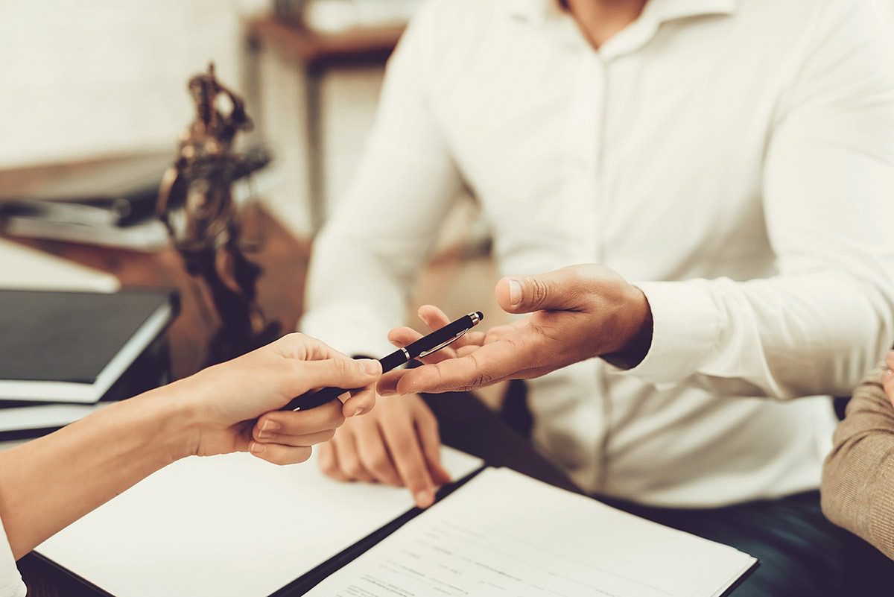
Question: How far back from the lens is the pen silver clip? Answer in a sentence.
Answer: The pen silver clip sits about 778 mm away.

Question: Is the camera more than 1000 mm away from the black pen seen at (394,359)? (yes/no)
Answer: no

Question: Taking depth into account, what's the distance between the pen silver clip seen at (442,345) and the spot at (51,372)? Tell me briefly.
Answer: Approximately 283 mm.

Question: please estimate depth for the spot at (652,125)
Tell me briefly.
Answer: About 1050 mm.

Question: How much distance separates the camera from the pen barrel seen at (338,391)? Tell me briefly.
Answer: Depth: 753 mm.

